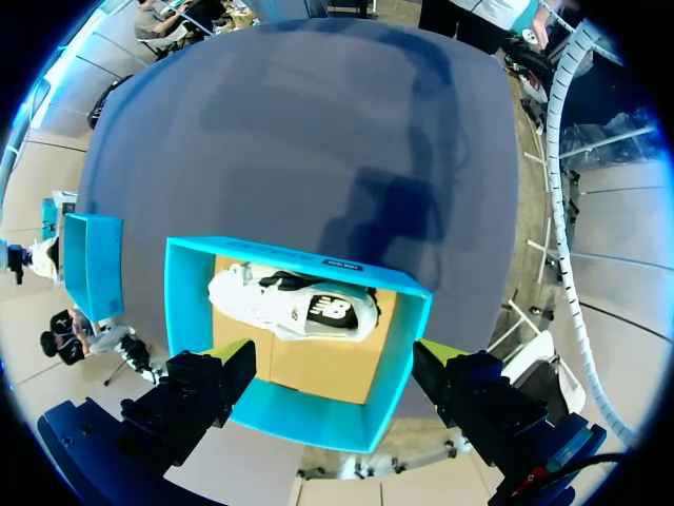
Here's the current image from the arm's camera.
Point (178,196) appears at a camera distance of sixteen inches.
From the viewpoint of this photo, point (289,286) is twelve inches away.
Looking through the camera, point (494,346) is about forty inches away.
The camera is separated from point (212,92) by fifteen inches.
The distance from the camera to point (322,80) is fourteen inches.
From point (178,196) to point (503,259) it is twenty-eight inches.
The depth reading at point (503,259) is fourteen inches.
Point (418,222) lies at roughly fourteen inches from the camera.
